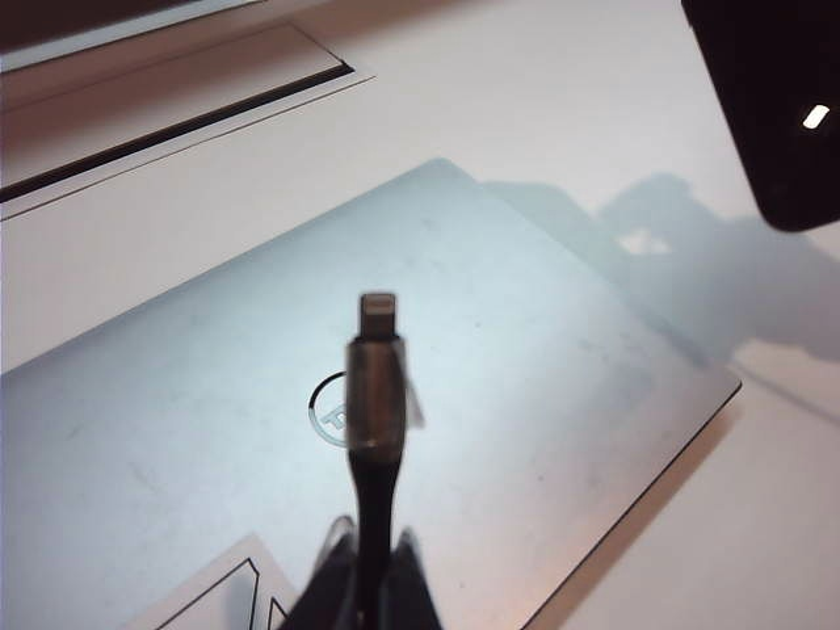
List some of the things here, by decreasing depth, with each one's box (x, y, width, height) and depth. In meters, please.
1. silver laptop: [3, 160, 736, 470], 0.262 m
2. white card: [122, 534, 175, 96], 0.224 m

